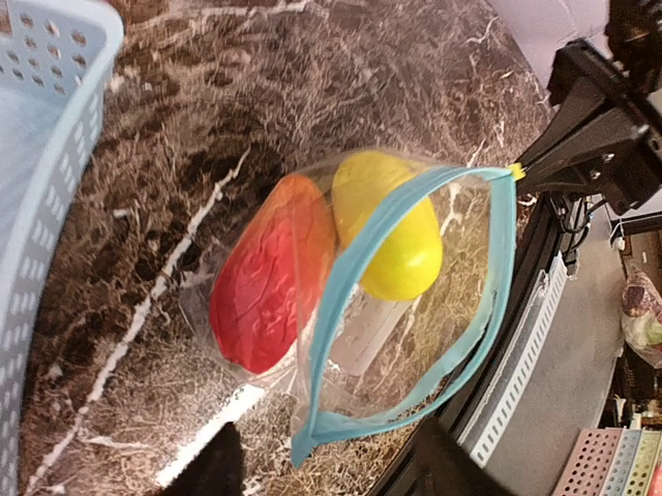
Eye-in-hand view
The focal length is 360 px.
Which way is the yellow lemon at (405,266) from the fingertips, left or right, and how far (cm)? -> 3.4 centimetres right
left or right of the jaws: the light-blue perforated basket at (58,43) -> left
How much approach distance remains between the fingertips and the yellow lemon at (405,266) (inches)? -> 3.0 inches
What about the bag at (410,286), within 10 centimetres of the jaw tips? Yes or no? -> yes
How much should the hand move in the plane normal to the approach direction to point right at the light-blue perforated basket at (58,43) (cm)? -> 11.8 centimetres left, 12.6 centimetres up
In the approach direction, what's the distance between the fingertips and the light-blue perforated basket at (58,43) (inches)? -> 2.8 inches
